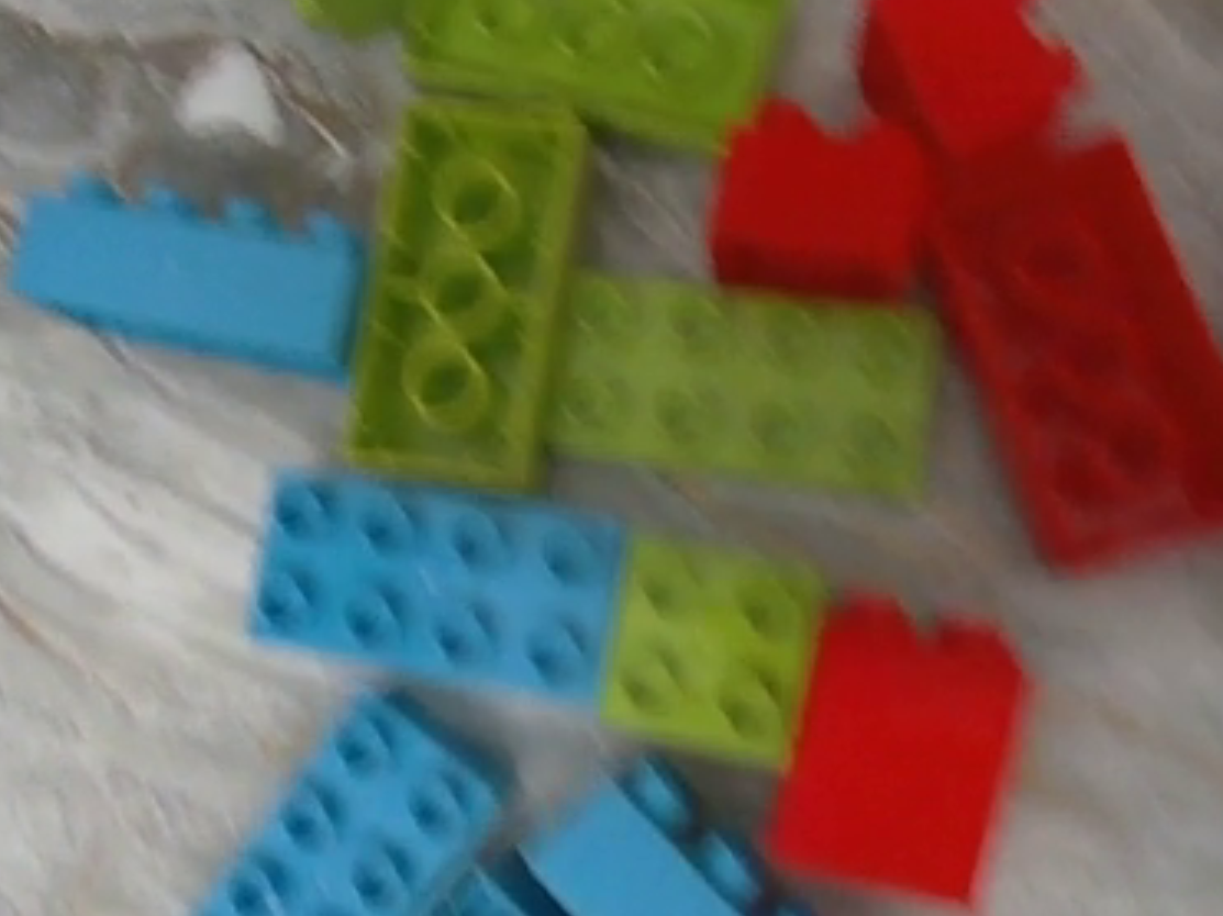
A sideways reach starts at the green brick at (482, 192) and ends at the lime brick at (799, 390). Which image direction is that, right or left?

right

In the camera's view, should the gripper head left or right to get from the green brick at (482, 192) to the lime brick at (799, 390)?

right

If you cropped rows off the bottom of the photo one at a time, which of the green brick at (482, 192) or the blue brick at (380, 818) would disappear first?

the blue brick

